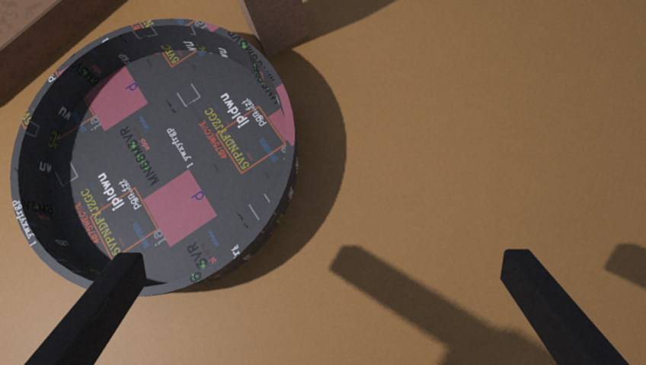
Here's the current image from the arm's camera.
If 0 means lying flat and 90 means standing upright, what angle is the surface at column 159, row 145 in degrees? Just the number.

0

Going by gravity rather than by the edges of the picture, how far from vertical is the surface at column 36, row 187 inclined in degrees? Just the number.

6

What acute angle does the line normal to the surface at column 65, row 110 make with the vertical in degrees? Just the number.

84

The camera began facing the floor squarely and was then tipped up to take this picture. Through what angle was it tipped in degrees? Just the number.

17

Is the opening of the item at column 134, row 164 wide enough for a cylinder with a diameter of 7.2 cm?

Yes.

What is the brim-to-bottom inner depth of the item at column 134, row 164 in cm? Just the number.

1.7

